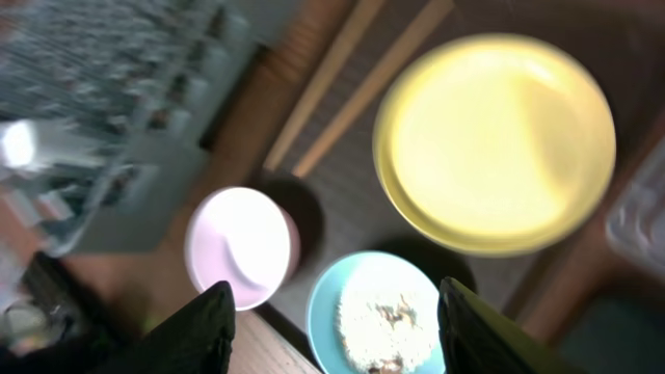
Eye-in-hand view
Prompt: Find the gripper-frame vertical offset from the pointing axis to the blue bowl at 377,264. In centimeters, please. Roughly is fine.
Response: It's 12 centimeters down.

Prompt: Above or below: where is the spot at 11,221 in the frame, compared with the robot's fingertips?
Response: In the frame, the spot at 11,221 is above the robot's fingertips.

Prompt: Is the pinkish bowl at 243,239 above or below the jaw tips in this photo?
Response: The pinkish bowl at 243,239 appears above the jaw tips in the photo.

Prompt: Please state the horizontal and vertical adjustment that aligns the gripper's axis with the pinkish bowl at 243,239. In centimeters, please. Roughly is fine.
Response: It's 10 centimeters left and 14 centimeters down.

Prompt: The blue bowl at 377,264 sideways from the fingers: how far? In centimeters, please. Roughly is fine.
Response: Probably 4 centimeters right.

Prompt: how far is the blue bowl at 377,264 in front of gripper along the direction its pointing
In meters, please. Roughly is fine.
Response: 0.17 meters or so.

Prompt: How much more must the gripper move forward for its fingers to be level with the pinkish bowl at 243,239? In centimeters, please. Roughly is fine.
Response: Roughly 25 centimeters.

